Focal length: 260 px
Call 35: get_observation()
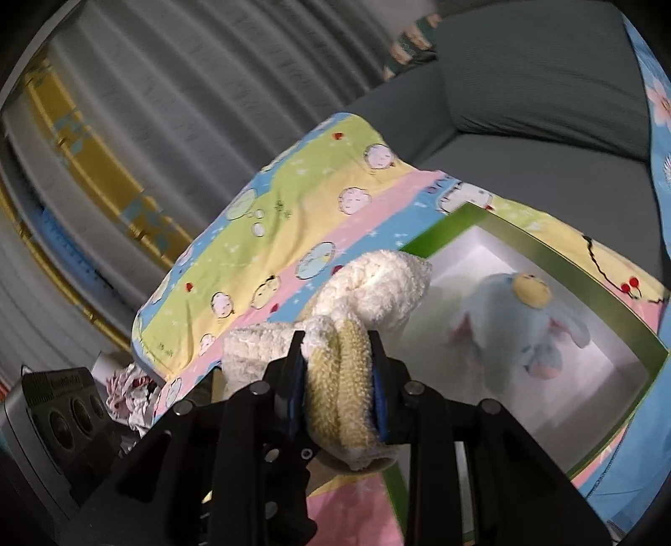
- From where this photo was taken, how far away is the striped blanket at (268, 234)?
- Roughly 62.7 cm from the viewpoint.
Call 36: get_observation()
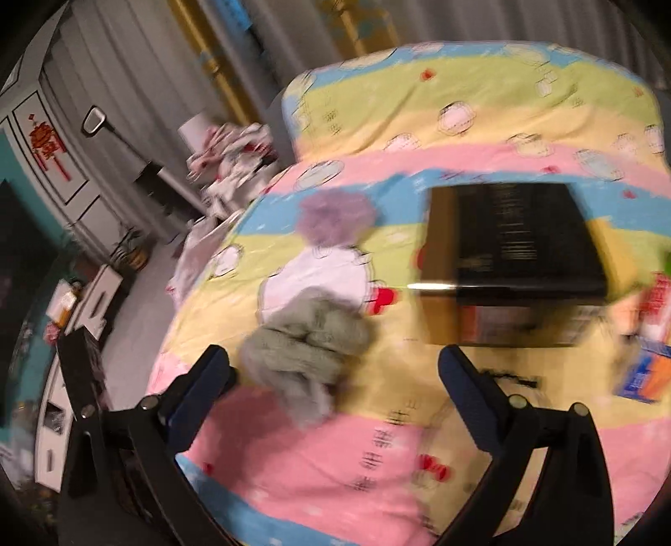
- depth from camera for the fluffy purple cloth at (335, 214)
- Estimated at 33.1 cm.
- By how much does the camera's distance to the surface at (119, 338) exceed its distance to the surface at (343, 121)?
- Around 81.6 cm deeper.
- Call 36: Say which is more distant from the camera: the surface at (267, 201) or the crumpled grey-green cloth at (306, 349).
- Probably the surface at (267, 201).
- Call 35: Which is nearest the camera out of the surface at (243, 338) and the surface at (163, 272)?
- The nearer one is the surface at (243, 338).
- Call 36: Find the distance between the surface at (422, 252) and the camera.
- It's 17.6 cm away.
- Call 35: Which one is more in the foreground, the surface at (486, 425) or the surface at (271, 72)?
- Pretty sure it's the surface at (486, 425).
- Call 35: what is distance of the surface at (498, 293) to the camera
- Around 15.0 cm.
